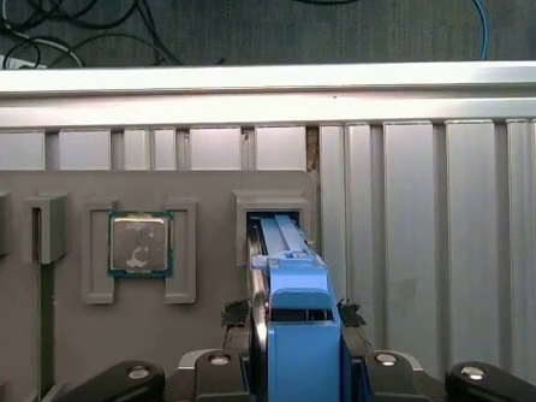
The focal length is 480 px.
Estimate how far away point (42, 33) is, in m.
1.109
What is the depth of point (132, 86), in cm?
28.9
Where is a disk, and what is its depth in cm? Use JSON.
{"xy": [301, 340], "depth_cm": 12.9}
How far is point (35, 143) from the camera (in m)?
0.287
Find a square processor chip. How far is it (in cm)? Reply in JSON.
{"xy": [141, 243], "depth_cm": 26.8}
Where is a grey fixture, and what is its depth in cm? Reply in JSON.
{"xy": [200, 196], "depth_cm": 28.2}
